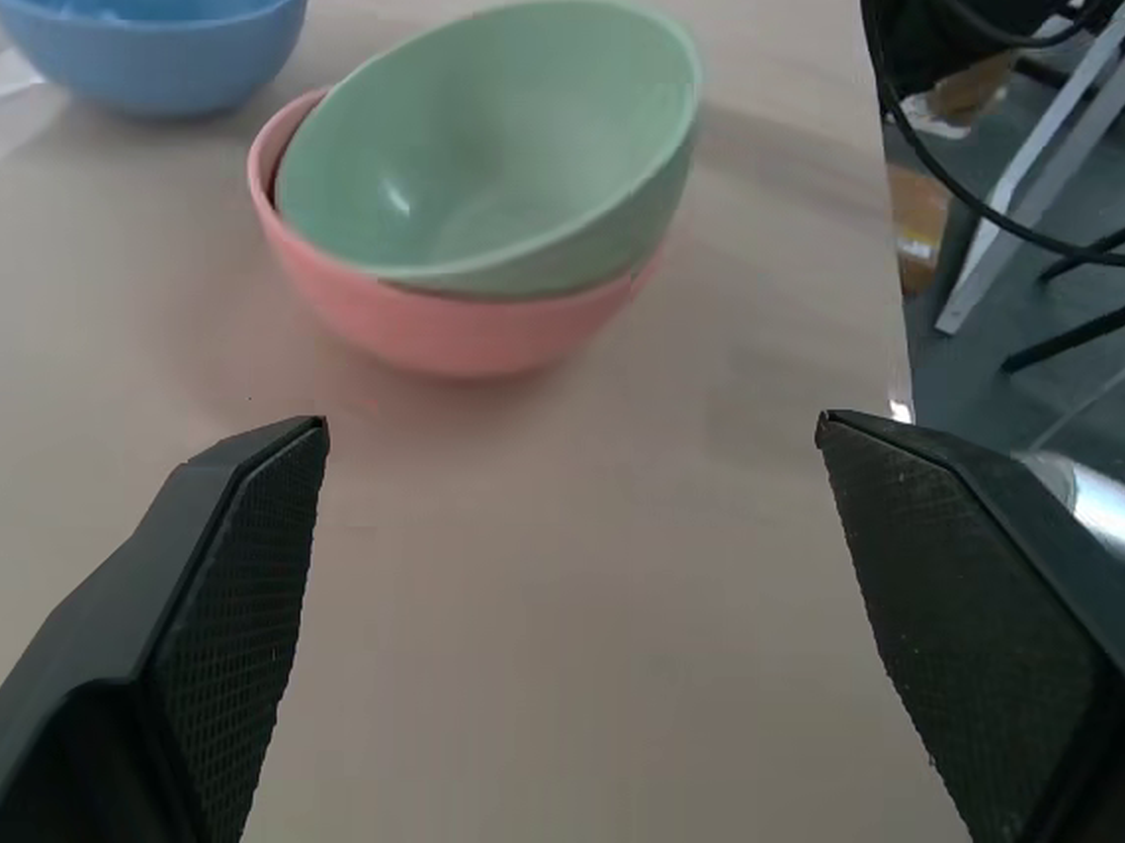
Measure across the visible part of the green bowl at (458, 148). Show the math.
True size ≈ 12.5 cm
Edges: (289, 148), (691, 148)
Apparent size = 691 - 289 = 402 px
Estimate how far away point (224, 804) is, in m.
0.066
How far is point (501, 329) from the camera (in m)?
0.209
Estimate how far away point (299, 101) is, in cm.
25.7
